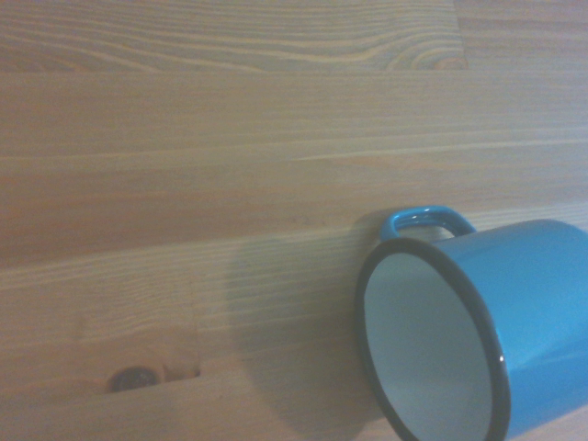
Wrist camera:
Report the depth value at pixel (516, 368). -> 7.1 inches
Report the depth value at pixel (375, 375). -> 9.6 inches
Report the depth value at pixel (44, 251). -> 9.0 inches
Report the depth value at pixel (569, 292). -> 7.6 inches
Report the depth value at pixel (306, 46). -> 11.2 inches
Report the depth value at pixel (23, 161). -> 9.2 inches
